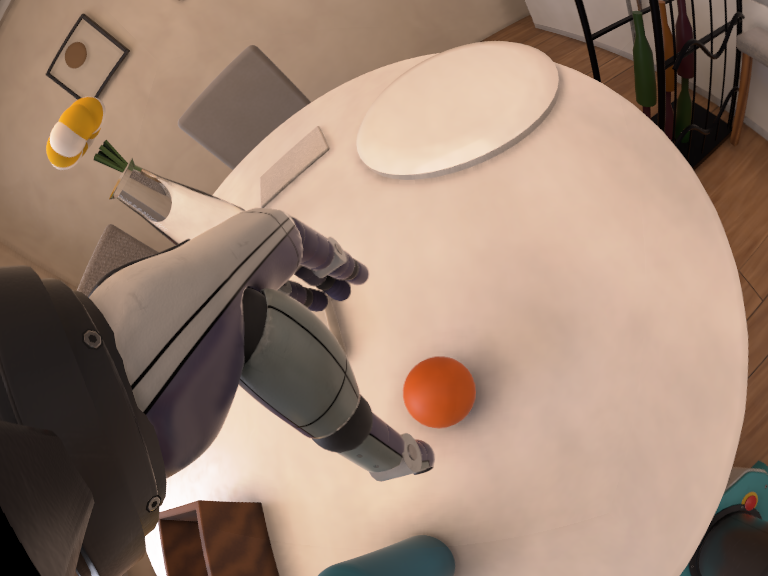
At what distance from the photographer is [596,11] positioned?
1.035 metres

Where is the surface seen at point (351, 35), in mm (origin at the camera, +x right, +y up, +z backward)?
(-205, 1596, -1676)

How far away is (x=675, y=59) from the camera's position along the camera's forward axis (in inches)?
17.66

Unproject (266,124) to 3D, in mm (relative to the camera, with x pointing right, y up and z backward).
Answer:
(-514, 716, -1274)

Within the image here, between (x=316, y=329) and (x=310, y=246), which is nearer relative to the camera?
(x=316, y=329)

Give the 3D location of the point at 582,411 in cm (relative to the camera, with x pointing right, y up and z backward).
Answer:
(14.5, -9.0, -20.2)

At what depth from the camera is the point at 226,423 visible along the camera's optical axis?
1.337 feet

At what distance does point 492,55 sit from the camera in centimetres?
41.4

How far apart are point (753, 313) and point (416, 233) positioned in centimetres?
108.1

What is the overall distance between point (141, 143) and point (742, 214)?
10.283 ft

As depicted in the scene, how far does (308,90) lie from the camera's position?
187.9 cm

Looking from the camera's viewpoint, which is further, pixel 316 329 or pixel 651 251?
pixel 651 251

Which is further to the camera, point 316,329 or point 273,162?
point 273,162

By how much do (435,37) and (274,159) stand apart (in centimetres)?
189.0

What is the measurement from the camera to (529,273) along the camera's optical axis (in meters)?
0.273

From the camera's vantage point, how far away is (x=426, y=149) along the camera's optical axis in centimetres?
38.9

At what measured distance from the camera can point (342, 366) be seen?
0.302 feet

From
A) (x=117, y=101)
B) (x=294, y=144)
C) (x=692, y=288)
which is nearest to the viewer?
(x=692, y=288)

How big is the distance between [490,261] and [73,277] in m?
3.453

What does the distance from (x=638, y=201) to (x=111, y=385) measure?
1.154ft

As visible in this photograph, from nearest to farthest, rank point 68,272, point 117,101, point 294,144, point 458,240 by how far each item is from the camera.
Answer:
point 458,240
point 294,144
point 117,101
point 68,272

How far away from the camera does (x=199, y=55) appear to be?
1449mm

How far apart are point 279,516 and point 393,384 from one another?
206 millimetres
